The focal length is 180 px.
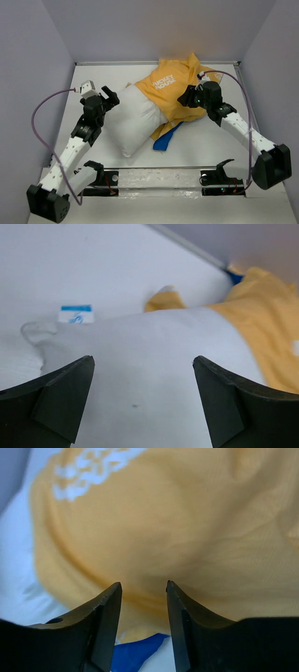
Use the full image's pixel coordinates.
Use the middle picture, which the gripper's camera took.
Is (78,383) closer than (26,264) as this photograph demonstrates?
Yes

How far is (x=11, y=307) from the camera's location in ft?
1.019

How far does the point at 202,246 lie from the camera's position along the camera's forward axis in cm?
50.8

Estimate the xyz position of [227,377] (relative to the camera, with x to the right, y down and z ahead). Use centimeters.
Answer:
(4.0, 2.0, 9.4)

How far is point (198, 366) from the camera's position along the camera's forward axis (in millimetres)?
136

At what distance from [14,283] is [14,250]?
0.074 metres

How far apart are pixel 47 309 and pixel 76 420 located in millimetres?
284

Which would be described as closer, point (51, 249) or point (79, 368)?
point (79, 368)

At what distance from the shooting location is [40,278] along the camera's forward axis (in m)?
0.352

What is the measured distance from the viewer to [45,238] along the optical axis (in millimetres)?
388

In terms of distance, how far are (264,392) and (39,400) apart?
9.4 centimetres

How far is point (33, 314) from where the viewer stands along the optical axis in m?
0.322

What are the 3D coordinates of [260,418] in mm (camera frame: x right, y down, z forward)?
(37, 27, 60)

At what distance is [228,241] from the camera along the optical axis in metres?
0.481

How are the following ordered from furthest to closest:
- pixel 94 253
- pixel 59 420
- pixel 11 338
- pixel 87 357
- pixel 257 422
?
pixel 94 253 > pixel 11 338 > pixel 87 357 > pixel 59 420 > pixel 257 422

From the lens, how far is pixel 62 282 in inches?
14.47

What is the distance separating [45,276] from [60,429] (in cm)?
35.2
